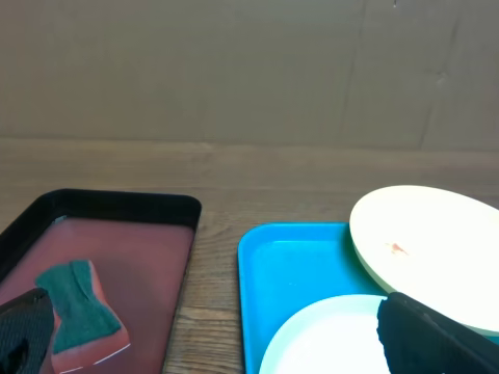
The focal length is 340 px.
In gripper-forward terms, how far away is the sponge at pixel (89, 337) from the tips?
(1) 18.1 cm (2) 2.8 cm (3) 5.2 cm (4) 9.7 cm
4
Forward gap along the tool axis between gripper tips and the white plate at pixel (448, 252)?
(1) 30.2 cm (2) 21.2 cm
2
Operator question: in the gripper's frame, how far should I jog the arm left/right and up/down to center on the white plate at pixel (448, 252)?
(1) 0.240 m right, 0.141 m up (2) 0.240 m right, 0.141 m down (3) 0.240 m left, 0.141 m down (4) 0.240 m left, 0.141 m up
2
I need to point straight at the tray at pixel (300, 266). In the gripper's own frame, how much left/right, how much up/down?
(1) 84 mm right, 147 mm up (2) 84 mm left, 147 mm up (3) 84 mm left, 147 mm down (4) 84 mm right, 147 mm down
4
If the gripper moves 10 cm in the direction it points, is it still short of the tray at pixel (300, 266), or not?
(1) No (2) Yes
2
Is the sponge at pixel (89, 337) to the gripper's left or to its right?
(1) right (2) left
2
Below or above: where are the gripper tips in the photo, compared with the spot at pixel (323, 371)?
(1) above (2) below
1
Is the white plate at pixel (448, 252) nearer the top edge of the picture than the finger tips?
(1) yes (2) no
1
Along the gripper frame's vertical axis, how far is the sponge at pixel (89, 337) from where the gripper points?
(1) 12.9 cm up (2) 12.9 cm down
2
